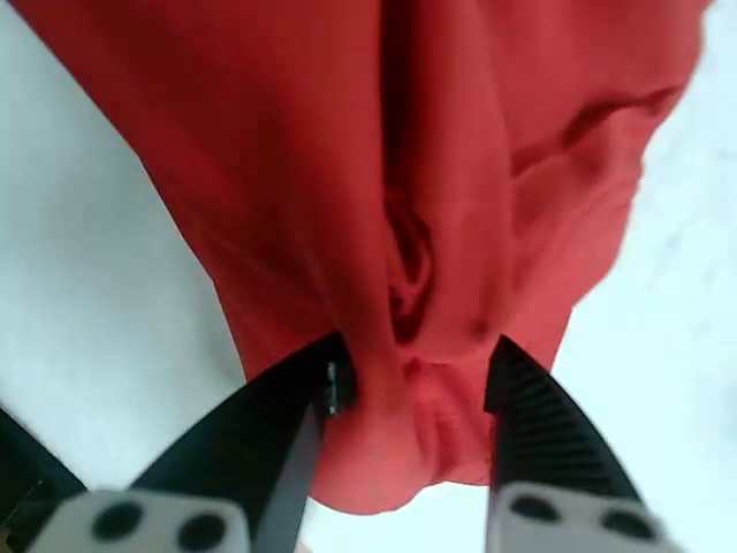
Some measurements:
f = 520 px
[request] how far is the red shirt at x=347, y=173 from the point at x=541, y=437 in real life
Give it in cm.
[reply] 8 cm
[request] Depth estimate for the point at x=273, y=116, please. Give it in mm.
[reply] 139 mm
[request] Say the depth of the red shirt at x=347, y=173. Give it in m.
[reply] 0.14 m
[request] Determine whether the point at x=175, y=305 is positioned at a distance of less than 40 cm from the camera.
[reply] Yes
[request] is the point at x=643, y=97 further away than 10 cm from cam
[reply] Yes
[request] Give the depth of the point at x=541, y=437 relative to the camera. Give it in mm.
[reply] 93 mm
